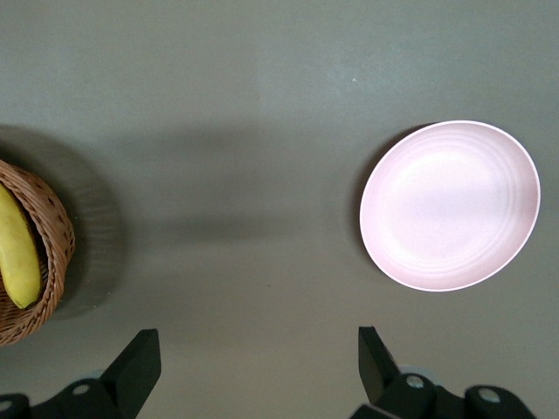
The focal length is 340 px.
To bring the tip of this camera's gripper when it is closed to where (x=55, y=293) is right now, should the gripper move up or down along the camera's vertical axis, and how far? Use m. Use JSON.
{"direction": "down", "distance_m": 0.029}

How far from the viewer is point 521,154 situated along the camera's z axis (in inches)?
14.26

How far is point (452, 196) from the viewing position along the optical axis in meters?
0.388

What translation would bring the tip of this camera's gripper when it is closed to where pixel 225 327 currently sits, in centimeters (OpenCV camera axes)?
(-6.3, 9.6, 28.4)

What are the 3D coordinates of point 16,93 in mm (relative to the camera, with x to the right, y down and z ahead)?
(-291, -129, 368)

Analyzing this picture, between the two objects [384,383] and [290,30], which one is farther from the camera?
[290,30]

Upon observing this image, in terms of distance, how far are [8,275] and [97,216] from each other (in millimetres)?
105

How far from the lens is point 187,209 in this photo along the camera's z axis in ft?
1.320

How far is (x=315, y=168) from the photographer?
15.21 inches

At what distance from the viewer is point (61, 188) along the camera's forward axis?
0.398 m

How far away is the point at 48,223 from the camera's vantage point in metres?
0.336

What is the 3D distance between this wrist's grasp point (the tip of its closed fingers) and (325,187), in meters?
0.252

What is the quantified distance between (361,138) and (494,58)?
0.158 metres

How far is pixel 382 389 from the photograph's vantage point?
11.3 cm

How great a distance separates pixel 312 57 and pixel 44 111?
0.985ft

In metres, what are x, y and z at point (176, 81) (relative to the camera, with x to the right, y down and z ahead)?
(-0.113, -0.139, 0.362)

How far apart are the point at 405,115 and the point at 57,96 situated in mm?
383

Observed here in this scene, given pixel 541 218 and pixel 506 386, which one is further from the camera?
pixel 506 386

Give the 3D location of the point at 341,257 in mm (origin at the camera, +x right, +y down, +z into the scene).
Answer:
(74, 58, 417)

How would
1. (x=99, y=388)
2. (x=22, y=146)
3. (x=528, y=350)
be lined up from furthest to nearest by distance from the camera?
(x=528, y=350) → (x=22, y=146) → (x=99, y=388)

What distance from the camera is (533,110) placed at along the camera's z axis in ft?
1.194

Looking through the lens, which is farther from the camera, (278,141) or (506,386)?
(506,386)

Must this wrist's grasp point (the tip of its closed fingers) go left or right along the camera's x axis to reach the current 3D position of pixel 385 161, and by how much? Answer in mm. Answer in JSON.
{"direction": "right", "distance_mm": 123}

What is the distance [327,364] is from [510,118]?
377 mm

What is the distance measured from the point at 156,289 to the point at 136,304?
3.7 centimetres

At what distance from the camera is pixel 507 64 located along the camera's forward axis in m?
0.352

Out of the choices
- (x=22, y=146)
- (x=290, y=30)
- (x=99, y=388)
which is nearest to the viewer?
(x=99, y=388)
